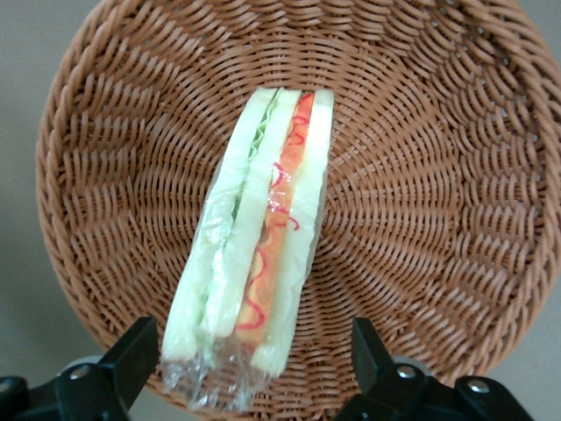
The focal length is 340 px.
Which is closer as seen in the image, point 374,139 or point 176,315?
point 176,315

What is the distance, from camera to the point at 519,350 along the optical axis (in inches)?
10.13

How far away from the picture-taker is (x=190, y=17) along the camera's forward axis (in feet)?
0.615

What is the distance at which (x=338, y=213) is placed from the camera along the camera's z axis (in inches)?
8.89

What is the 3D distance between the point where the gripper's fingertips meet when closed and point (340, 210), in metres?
0.097

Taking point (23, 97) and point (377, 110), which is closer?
point (377, 110)

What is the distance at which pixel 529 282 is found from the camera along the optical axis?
0.605 feet

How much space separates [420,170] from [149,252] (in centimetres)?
19.2

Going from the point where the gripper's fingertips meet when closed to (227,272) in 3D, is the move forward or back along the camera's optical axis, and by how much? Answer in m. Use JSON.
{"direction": "back", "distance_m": 0.029}

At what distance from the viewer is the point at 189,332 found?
0.411 ft

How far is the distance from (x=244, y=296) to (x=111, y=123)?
0.144 meters

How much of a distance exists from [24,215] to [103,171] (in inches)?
3.76

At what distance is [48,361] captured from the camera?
0.924 feet

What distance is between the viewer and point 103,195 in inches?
8.55

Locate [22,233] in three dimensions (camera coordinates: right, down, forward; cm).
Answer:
(-19.8, 1.4, 25.7)

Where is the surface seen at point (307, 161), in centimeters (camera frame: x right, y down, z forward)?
(1.2, -2.6, 16.7)

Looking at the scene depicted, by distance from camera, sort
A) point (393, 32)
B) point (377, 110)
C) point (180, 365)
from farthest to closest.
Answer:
point (377, 110)
point (393, 32)
point (180, 365)

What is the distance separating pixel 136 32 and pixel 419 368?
20.3 cm

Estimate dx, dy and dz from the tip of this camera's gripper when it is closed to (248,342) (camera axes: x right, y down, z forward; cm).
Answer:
(-0.1, -0.4, -3.5)

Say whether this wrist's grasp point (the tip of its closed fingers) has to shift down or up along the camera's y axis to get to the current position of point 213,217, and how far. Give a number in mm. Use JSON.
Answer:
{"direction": "up", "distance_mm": 52}

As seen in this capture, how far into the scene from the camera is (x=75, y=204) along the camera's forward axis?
0.203 metres

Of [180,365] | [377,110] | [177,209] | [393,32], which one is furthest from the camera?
[177,209]

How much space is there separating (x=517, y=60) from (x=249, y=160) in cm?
13.6

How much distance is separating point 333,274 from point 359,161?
7.9 centimetres

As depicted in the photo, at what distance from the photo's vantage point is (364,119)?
0.698ft

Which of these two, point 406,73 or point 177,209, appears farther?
point 177,209

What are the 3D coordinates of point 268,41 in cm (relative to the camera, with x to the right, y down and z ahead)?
(-0.9, -10.7, 20.8)
